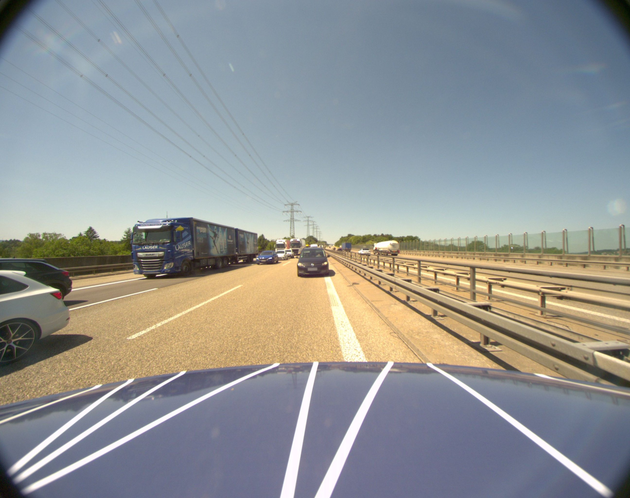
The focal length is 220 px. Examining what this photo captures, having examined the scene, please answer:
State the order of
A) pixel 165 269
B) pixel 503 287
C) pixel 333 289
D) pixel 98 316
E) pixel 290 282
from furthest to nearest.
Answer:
pixel 165 269 → pixel 290 282 → pixel 333 289 → pixel 98 316 → pixel 503 287

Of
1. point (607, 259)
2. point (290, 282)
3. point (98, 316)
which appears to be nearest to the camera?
point (98, 316)

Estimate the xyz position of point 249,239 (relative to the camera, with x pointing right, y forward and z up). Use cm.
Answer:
(-829, 2726, 150)

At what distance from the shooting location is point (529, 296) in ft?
14.7

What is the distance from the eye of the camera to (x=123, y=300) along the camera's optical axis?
830 cm

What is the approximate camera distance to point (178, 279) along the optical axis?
13.9m

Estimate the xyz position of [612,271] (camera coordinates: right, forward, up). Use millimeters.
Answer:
(23017, 17205, -1513)

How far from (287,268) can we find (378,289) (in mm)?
11351

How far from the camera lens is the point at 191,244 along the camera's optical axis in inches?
592

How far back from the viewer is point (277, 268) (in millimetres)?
19586

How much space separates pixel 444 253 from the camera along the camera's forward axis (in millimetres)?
41846

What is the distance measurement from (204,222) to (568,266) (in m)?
31.9

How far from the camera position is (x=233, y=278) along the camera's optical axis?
13.3 meters

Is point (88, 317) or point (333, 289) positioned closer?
point (88, 317)

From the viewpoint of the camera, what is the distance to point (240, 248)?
2435 cm

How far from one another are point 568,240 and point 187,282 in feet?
107

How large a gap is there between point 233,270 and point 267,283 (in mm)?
9250

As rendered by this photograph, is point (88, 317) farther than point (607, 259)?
No

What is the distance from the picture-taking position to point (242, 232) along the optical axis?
82.4 ft

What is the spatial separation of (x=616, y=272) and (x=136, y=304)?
29.8 m

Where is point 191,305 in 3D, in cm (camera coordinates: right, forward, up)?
(-397, 704, -171)

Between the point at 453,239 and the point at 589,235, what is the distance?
19832 millimetres
